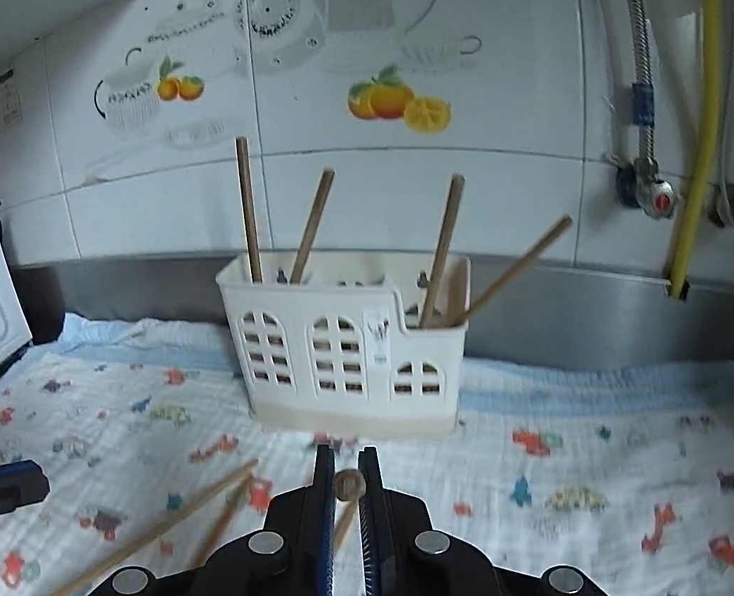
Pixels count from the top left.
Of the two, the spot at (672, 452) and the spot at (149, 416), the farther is the spot at (149, 416).
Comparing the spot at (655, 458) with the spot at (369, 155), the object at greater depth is the spot at (369, 155).
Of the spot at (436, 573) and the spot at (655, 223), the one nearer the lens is the spot at (436, 573).
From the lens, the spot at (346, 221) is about 18.1 inches away.
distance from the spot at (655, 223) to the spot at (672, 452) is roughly 9.1 inches
